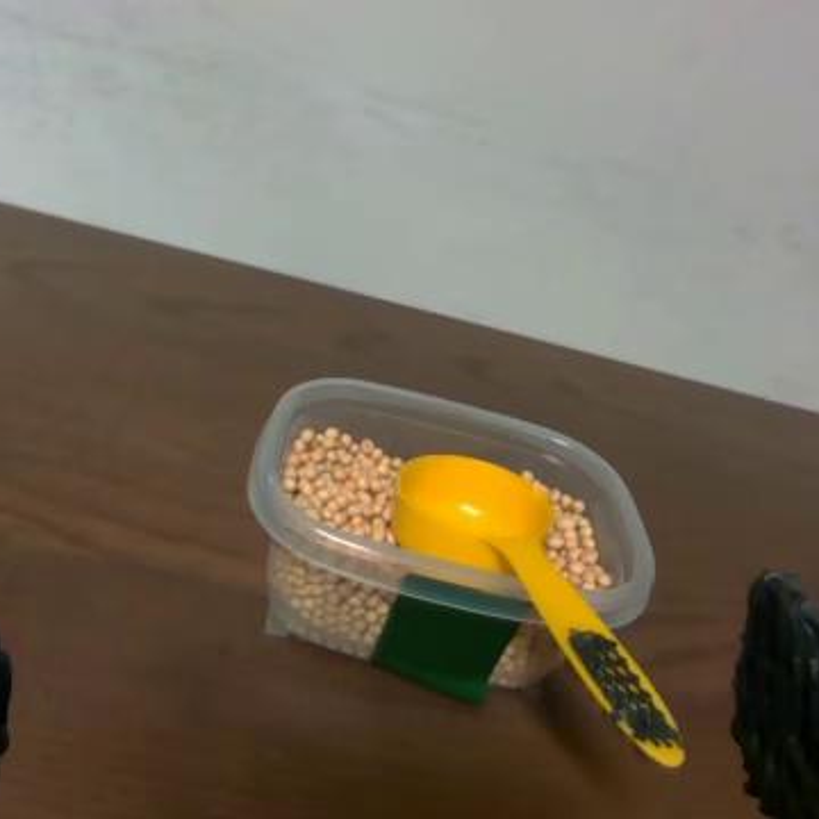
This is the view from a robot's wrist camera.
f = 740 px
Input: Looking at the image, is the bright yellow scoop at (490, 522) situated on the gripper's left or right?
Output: right
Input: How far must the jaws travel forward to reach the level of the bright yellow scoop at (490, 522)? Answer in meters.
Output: 0.173
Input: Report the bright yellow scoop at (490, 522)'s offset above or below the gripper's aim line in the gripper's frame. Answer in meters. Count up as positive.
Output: -0.090
